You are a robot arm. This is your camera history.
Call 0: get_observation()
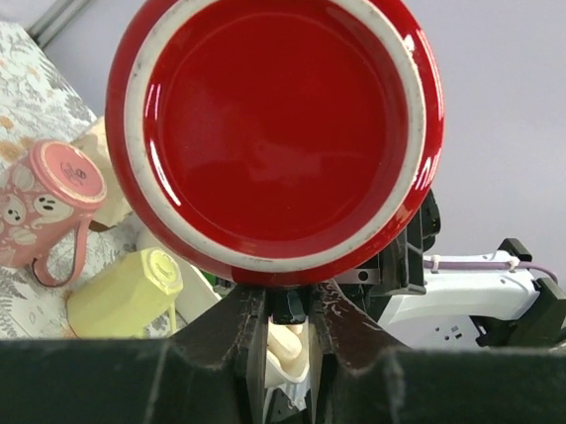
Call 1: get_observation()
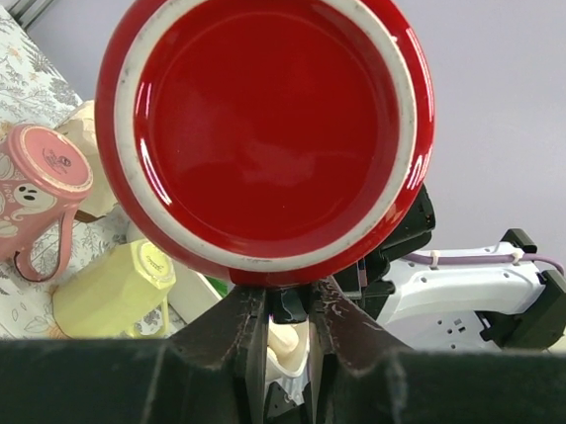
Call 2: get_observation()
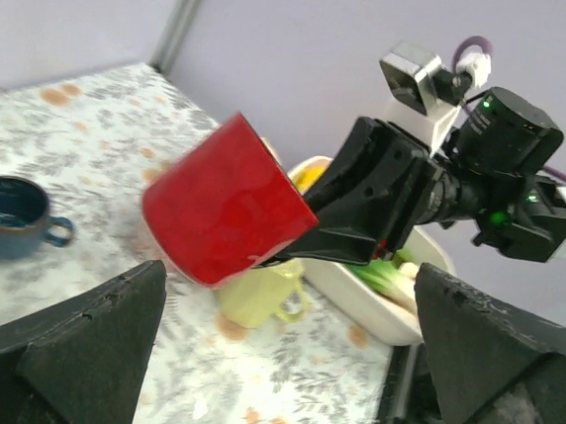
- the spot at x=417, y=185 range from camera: 303 mm.
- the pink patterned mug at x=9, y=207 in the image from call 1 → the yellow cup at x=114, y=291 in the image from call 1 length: 119 mm.
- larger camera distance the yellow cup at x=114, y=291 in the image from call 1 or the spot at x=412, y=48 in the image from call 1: The yellow cup at x=114, y=291 in the image from call 1.
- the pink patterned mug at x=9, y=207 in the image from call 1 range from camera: 379 mm.
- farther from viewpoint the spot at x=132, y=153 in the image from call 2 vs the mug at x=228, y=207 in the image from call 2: The spot at x=132, y=153 in the image from call 2.
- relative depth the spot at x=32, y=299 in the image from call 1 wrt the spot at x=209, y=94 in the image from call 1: 327 mm.
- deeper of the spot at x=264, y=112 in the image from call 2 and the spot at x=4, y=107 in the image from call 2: The spot at x=264, y=112 in the image from call 2.
